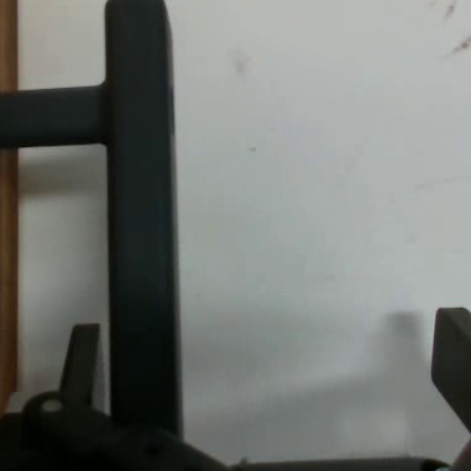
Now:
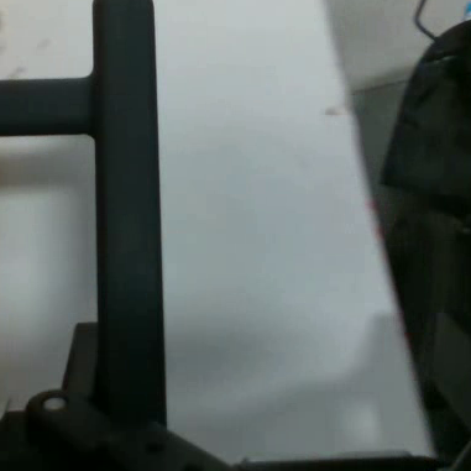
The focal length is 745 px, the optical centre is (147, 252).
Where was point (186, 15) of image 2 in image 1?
out of view
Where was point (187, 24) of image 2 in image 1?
out of view
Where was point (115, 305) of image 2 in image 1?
moved
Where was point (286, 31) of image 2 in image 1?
out of view
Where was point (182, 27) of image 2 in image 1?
out of view
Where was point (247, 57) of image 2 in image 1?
out of view
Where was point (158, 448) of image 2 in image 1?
on the gripper
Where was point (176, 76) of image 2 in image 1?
out of view
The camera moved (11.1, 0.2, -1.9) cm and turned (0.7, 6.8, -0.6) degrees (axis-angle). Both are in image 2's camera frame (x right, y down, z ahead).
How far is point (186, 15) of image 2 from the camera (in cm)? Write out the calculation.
Same point in image 1: out of view, so can't triangulate
Depth ≈ 24.4 cm
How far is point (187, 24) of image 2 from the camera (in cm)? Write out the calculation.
Same point in image 1: out of view, so can't triangulate
Depth ≈ 24.3 cm
